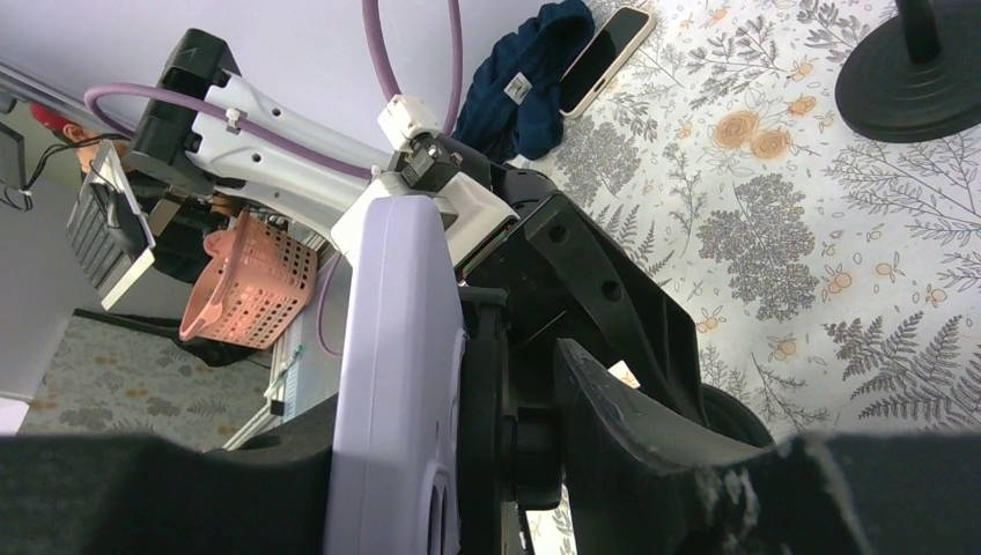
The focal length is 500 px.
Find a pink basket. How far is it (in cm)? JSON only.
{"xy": [253, 288], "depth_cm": 95.4}
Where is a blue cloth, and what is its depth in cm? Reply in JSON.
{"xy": [506, 127], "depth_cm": 67.0}
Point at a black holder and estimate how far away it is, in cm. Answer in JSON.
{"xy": [907, 91], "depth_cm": 34.6}
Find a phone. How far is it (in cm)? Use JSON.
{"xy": [628, 28], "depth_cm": 60.5}
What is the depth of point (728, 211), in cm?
43.3
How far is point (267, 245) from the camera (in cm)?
99.3
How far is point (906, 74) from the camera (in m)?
0.351
